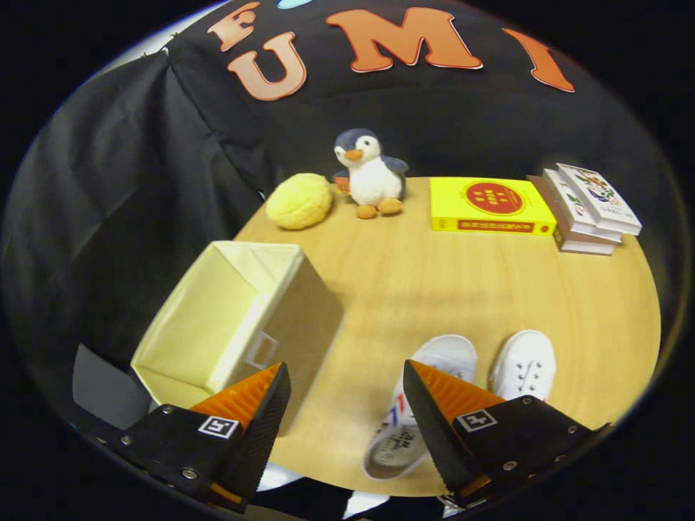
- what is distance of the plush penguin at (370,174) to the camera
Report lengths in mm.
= 477
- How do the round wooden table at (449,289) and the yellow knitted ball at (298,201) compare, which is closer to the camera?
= round wooden table
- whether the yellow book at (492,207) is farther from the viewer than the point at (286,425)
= yep
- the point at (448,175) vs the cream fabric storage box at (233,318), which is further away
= point at (448,175)
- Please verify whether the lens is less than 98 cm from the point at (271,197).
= yep
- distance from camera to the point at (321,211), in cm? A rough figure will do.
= 55
